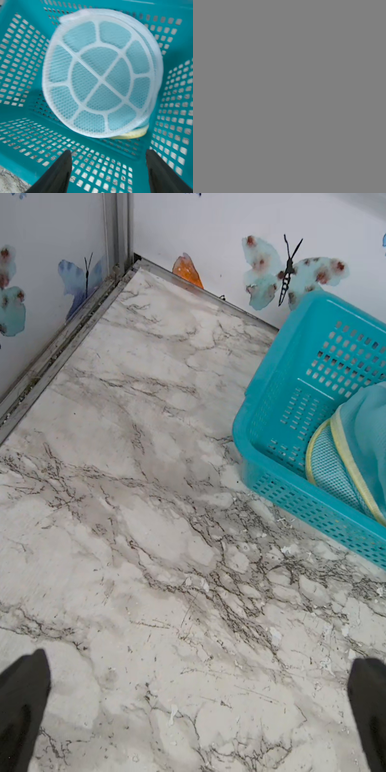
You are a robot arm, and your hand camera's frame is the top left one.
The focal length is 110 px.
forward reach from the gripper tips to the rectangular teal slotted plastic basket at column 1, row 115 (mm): 102
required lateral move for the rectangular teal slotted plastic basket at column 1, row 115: left
